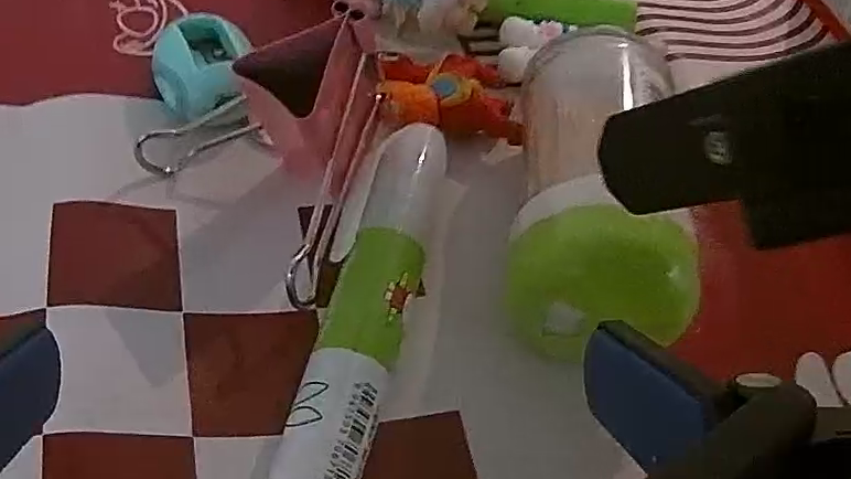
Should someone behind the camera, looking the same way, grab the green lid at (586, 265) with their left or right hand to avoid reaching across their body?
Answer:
Right
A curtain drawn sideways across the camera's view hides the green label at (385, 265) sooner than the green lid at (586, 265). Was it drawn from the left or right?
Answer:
Left
